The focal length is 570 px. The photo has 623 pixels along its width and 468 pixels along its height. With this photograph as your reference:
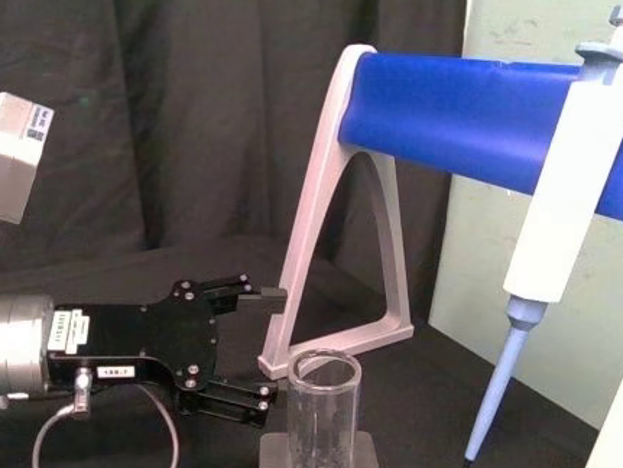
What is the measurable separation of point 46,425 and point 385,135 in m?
0.294

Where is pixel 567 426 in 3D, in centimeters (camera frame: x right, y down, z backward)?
(20.9, 15.8, -46.8)

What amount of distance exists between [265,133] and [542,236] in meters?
0.583

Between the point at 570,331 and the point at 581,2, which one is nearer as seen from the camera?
the point at 581,2

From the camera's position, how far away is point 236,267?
2.440 feet

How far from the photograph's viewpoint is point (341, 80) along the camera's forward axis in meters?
0.453

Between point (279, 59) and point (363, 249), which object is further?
point (363, 249)

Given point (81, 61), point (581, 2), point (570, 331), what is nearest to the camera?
point (81, 61)

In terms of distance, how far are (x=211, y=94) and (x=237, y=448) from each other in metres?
0.496

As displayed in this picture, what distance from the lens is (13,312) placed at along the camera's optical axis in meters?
0.306

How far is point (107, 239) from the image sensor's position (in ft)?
2.460

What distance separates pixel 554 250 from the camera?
277 mm

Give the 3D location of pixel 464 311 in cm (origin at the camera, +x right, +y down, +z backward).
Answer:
(26.3, 13.4, -99.4)

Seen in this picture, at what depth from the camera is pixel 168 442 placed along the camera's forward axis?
0.413 m

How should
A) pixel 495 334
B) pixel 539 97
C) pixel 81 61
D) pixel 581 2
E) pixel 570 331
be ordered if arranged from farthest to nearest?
pixel 495 334
pixel 570 331
pixel 581 2
pixel 81 61
pixel 539 97

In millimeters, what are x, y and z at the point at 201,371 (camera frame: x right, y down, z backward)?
(-64, 80, -322)

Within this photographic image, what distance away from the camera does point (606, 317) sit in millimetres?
768

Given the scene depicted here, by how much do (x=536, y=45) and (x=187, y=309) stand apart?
25.53 inches

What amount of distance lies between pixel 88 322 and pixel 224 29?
518 mm

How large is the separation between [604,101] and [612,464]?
16.7cm

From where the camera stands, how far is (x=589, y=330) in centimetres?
79.3

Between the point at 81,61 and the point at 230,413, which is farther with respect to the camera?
the point at 81,61

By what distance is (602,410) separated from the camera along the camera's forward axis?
31.39 inches
